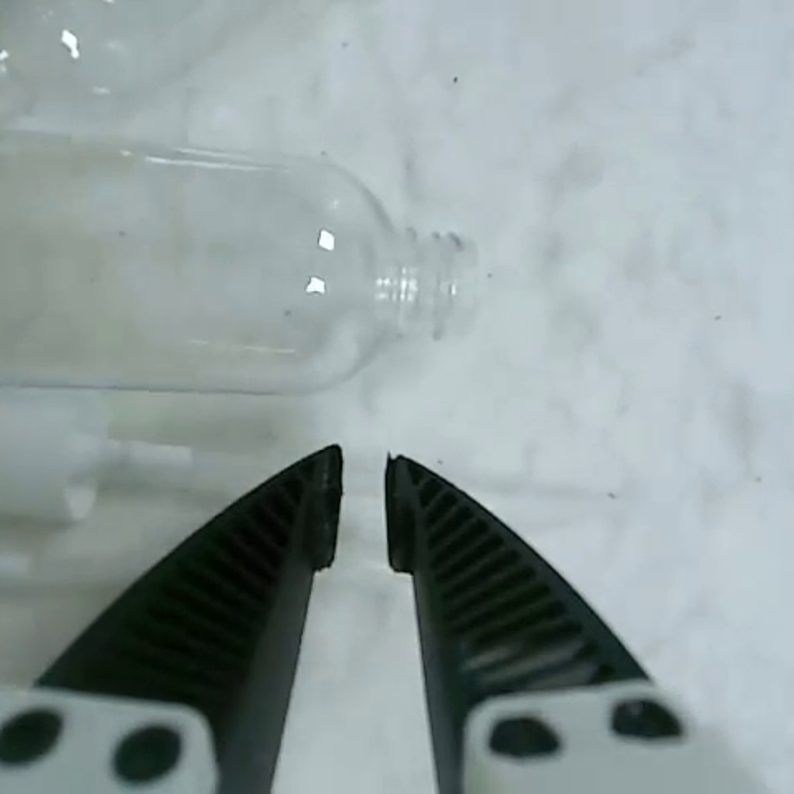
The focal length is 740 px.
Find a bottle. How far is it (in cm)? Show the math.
Pixel: (28, 260)
Opposite edges: (159, 389), (167, 151)
Size in the image = sqrt((167 - 159)^2 + (389 - 151)^2) = 238 px
Actual size: about 4.9 cm
Depth = focal length * actual size / size in the image = 740 * 4.9 / 238 = 15.2 cm
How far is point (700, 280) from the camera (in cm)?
16.9
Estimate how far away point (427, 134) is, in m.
0.164
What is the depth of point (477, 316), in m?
0.159
